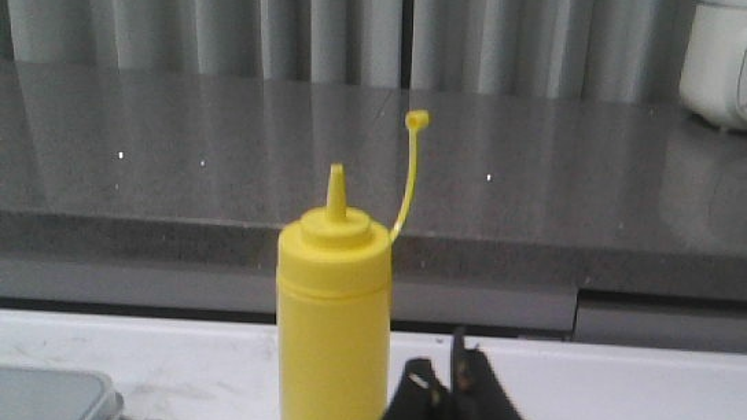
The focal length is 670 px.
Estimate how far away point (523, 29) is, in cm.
110.3
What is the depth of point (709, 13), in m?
0.932
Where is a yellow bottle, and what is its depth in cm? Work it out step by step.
Location: (334, 253)
Opposite edges: (278, 298), (389, 315)
Apparent size = √((389 - 278)² + (315 - 298)²) = 112 px
True size ≈ 6.0 cm
Distance = focal length × true size / apparent size = 670 × 6.0 / 112 = 35.9 cm
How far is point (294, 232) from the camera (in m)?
0.359
